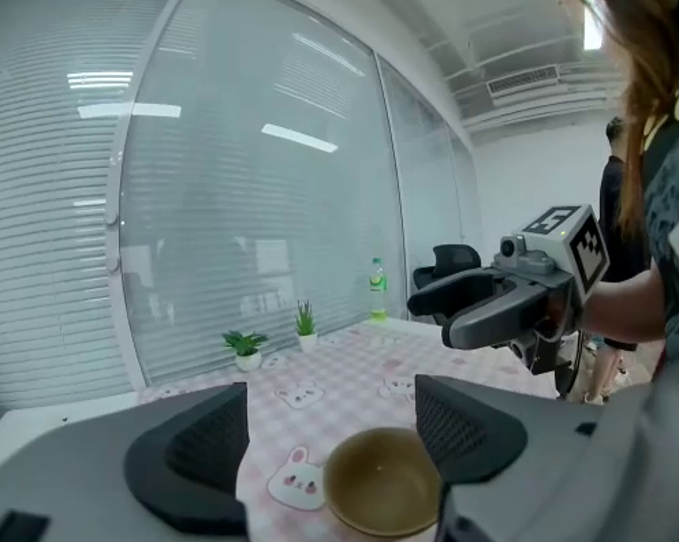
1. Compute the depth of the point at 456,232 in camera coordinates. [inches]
roughly 64.7 inches
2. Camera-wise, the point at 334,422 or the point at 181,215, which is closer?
the point at 334,422
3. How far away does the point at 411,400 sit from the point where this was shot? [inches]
roughly 12.1 inches
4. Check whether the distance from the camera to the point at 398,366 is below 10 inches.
no
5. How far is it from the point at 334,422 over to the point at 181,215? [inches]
roughly 21.2 inches
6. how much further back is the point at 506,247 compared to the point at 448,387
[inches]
roughly 4.6 inches
